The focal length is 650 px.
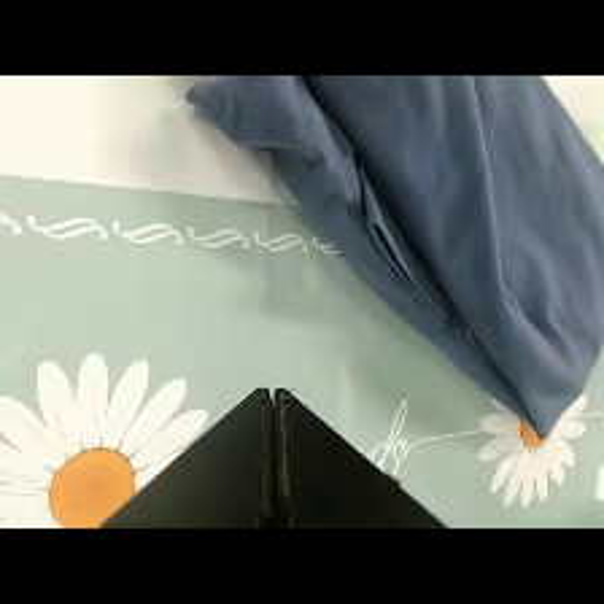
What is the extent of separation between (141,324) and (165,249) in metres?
0.035

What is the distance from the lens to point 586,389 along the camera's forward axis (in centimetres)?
47.7

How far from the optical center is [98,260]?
27.0 cm

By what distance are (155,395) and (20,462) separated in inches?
2.42

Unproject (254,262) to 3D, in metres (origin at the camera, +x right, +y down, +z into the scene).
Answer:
(-0.013, -0.024, 0.310)

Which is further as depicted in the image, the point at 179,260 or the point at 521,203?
the point at 521,203

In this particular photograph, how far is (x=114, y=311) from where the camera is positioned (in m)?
0.276

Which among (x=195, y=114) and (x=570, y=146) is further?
(x=570, y=146)

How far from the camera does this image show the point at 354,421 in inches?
14.02

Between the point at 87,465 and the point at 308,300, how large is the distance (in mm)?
132

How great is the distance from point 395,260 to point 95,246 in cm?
16.4

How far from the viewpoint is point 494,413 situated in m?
0.421

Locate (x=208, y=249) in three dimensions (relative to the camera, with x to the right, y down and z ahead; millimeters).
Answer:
(-33, -29, 296)

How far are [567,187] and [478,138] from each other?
111mm

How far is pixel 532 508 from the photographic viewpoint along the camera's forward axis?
45.5cm

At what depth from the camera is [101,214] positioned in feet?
0.879

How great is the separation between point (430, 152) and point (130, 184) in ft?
0.527

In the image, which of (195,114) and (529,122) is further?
(529,122)

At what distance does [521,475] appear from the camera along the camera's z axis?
1.458 feet

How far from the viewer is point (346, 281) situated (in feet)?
1.122

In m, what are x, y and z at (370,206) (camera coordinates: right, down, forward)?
(0.046, -0.055, 0.338)
